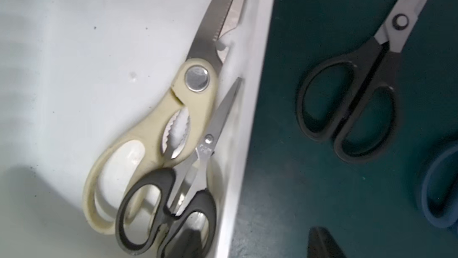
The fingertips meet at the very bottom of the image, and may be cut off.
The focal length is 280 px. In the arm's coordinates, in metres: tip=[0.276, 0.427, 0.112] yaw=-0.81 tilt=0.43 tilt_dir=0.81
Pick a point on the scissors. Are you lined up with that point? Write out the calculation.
Scissors: pixel (371, 63)
Spot straight below the gripper: (241, 221)
Gap right in the image ≈ 0.081 m
Gap up in the image ≈ 0.065 m
Image right, in the arm's axes = (cos(yaw), sin(yaw)) = (cos(-0.81), sin(-0.81)) = (0.689, -0.724)
Image up, in the arm's axes = (-sin(yaw), cos(yaw)) = (0.724, 0.689)
Move = gap right × image right + gap up × image up = 0.081 × (0.689, -0.724) + 0.065 × (0.724, 0.689) = (0.103, -0.014) m
Goal = tip + move = (0.276, 0.427) + (0.103, -0.014) = (0.379, 0.413) m
Length of the move = √(0.103² + (-0.014)²) = 0.104 m
Lined up (within 0.02 m)? 0.104 ≥ 0.02, so no
